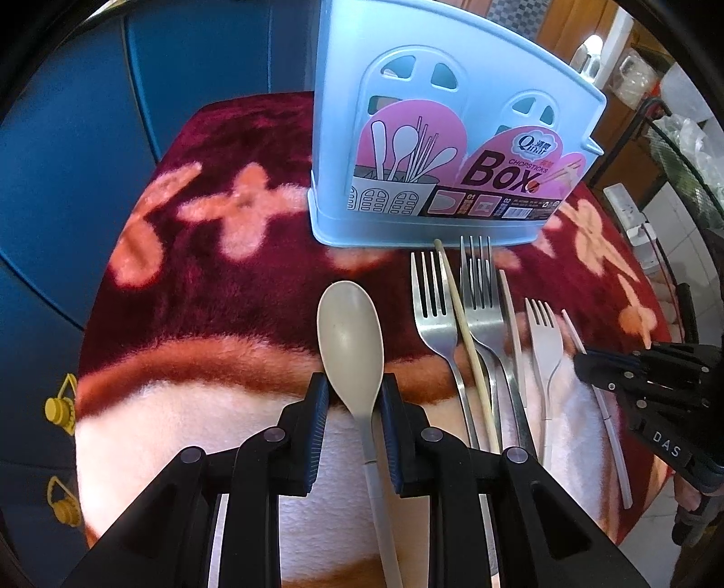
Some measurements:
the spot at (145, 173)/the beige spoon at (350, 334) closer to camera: the beige spoon at (350, 334)
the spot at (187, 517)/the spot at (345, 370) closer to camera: the spot at (187, 517)
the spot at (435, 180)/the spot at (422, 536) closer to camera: the spot at (422, 536)
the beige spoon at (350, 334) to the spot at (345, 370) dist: 1.6cm
